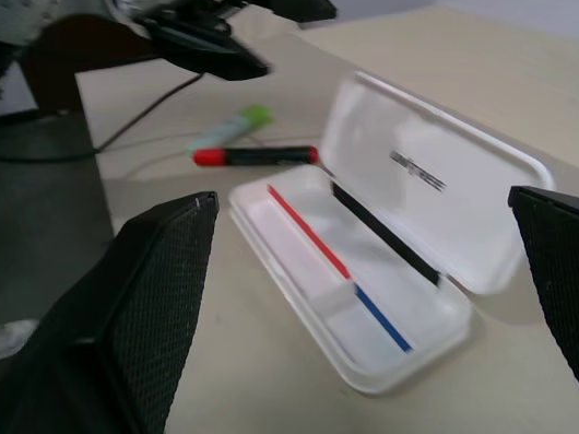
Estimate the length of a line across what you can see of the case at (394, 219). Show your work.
Real size ~ 16.1 cm
Opposite edges: (298, 315), (483, 132)
Apparent size = sqrt((483 - 298)**2 + (315 - 132)**2) = 260 px
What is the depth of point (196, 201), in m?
0.085
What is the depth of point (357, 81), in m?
0.357
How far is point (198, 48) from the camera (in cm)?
25.6
